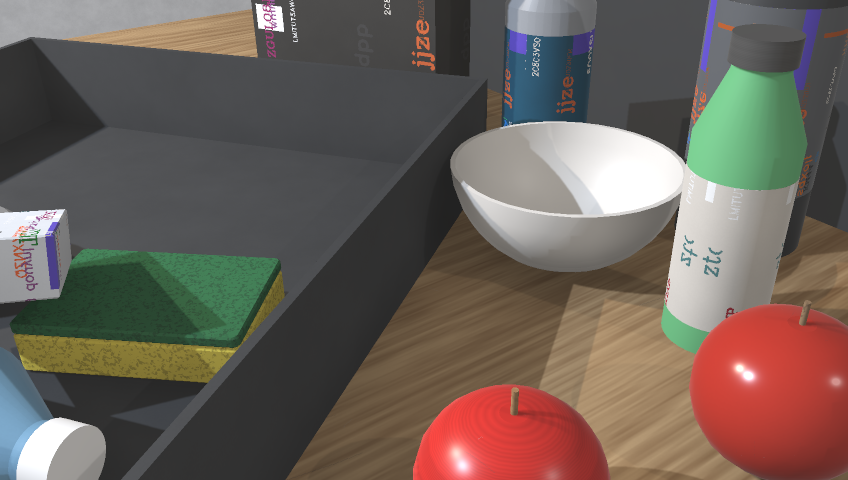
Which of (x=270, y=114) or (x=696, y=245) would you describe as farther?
(x=270, y=114)

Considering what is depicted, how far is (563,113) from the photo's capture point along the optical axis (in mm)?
591

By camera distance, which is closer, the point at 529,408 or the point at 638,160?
the point at 529,408

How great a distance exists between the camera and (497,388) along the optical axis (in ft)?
0.94

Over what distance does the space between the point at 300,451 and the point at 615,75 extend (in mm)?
675

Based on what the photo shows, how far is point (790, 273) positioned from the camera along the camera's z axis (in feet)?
1.53

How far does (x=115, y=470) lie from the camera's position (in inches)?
13.13

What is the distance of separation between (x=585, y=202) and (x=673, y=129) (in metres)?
0.37

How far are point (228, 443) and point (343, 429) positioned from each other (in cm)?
8.5

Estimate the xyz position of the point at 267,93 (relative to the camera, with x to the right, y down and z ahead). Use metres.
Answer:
(-0.122, -0.114, 0.616)

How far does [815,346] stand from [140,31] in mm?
894

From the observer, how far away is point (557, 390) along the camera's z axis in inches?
14.91

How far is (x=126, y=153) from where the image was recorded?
633 millimetres

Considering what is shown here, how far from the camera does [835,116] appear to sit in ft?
2.30

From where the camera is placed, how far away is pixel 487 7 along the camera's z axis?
104.3 centimetres

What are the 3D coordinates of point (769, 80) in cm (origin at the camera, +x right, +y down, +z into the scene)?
(14.8, -6.8, 34.0)

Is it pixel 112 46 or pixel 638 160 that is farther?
pixel 112 46
